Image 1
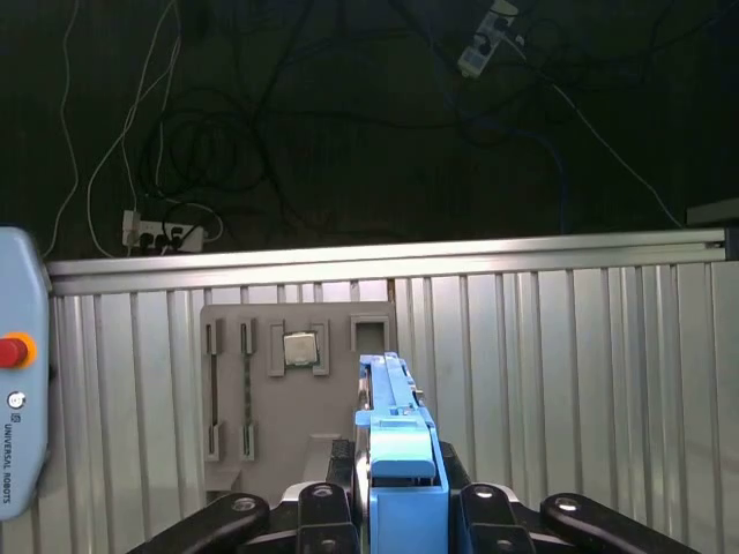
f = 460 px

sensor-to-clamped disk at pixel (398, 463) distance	4.8 inches
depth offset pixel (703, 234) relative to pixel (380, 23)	-31.0 inches
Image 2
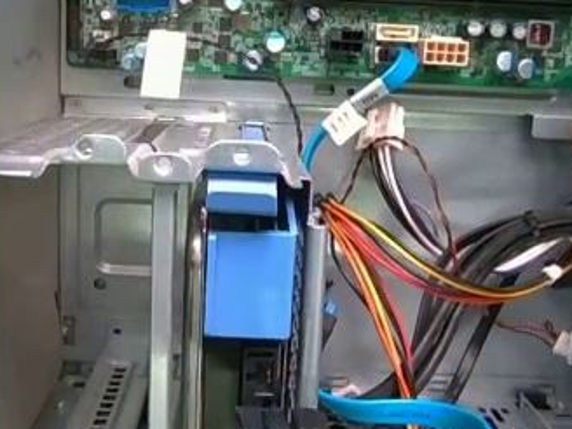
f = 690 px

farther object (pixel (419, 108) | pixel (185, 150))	pixel (419, 108)
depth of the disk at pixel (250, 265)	6.5 inches
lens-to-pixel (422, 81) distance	11.8 inches
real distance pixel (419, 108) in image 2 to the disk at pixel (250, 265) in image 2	6.8 inches
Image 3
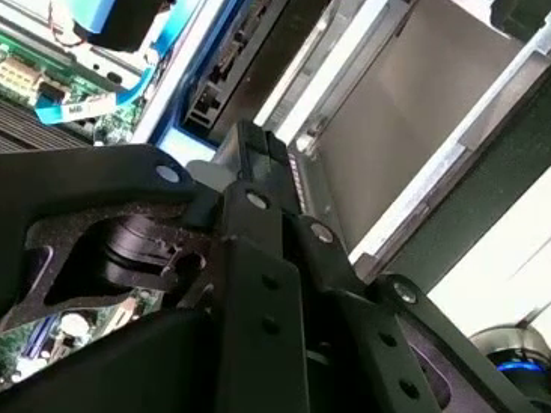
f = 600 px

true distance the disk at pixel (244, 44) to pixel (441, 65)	4.0 inches
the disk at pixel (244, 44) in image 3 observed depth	6.8 inches
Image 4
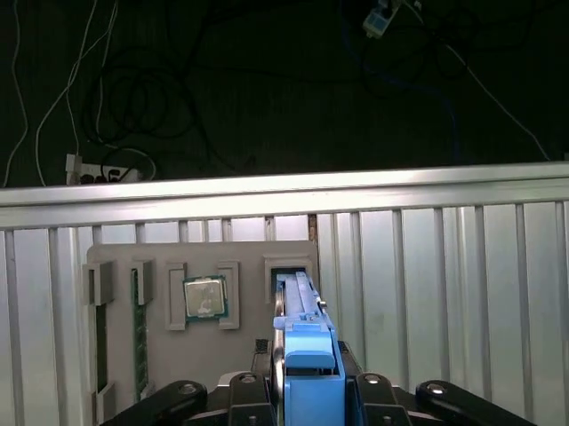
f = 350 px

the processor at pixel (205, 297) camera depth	12.0 inches
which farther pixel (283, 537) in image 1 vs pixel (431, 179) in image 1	pixel (431, 179) in image 1
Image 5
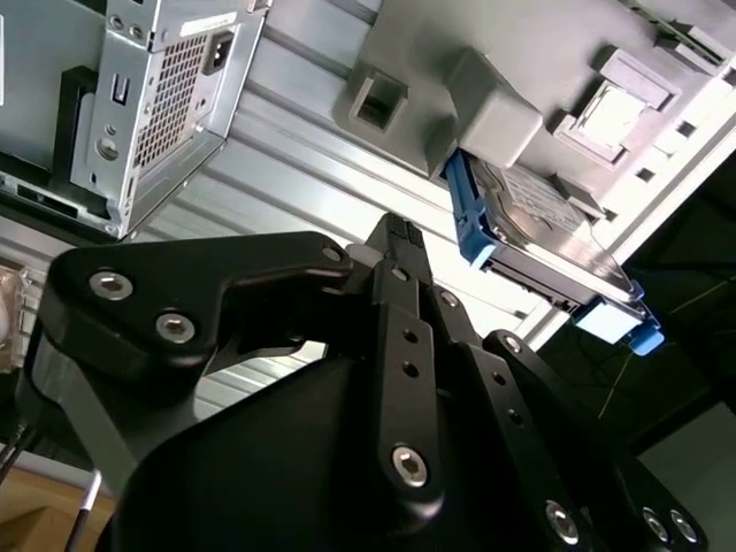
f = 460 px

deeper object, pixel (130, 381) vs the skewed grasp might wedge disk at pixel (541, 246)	the skewed grasp might wedge disk at pixel (541, 246)
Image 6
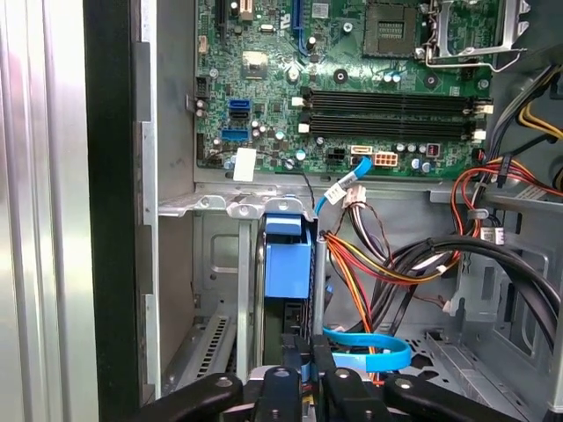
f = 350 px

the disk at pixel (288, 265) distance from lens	6.5 inches
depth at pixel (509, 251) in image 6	9.0 inches
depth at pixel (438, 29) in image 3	10.3 inches
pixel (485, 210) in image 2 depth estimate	12.8 inches
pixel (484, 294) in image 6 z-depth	10.6 inches
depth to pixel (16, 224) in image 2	9.6 inches
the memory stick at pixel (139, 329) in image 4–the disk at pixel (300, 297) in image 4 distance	7.2 inches
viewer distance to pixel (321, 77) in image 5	12.8 inches
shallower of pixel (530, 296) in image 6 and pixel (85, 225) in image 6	pixel (530, 296) in image 6
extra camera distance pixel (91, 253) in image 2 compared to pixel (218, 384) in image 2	5.7 inches
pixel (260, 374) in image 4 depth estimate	4.4 inches
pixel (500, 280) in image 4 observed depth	13.2 inches
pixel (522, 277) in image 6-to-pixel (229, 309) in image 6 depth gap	4.3 inches
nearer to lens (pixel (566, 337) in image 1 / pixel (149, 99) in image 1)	pixel (566, 337) in image 1
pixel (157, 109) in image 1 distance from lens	51.5 inches
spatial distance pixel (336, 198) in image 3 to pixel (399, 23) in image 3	4.1 inches
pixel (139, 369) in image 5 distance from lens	2.7 inches
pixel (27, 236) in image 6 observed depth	12.9 inches
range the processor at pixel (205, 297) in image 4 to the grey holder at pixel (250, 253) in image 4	2.1 inches
